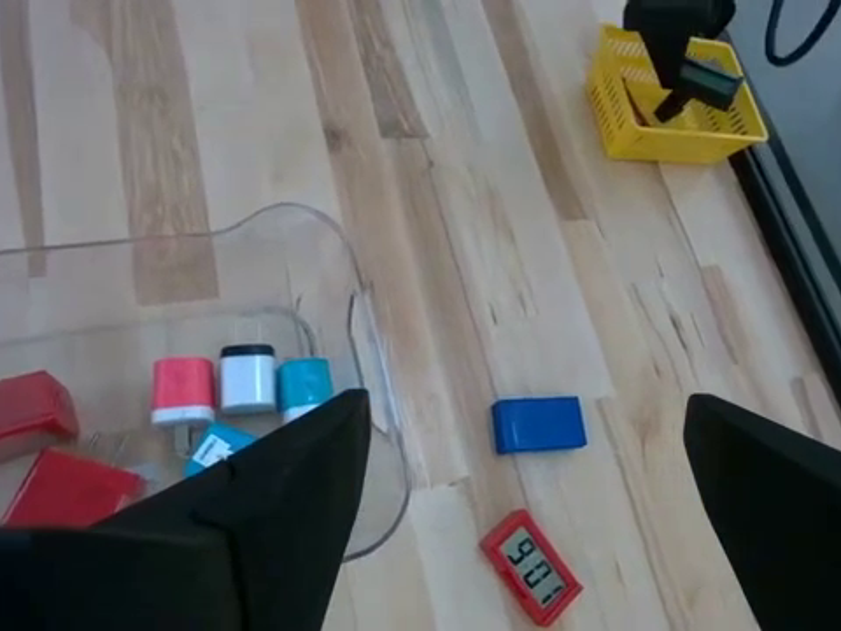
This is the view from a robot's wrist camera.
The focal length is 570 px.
gap fingertips the blue block at <537, 423>: 28 centimeters
end effector tip to the small red clock distance: 28 centimeters
